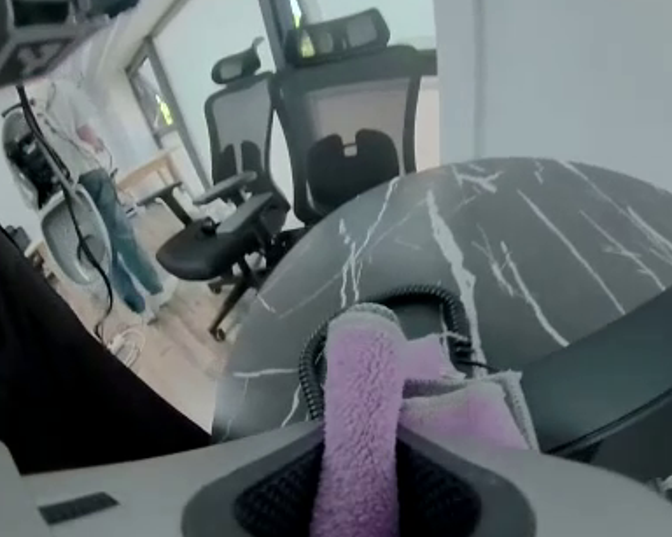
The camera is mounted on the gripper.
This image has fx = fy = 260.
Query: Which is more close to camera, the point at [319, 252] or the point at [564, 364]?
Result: The point at [564, 364].
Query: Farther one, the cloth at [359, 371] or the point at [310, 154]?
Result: The point at [310, 154].
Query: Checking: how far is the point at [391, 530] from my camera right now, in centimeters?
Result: 6.5 centimeters.
